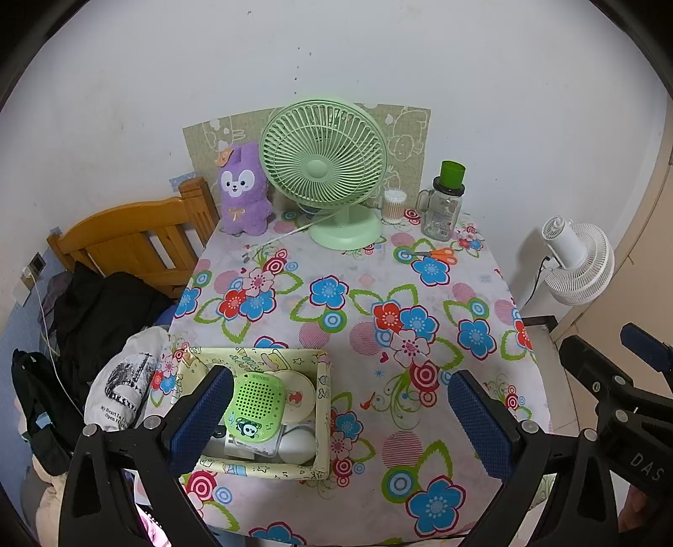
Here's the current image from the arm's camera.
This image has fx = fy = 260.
* **point 369,207 observed depth (centimetres):** 65.3
* **point 465,109 vs point 266,142 closest:** point 266,142
* **Distance (point 442,152, point 465,109) (centimetres):** 13.5
* **point 228,452 depth estimate (centimetres):** 27.7
* **straight-line distance point 289,175 to point 228,452 (centimetres):** 43.1
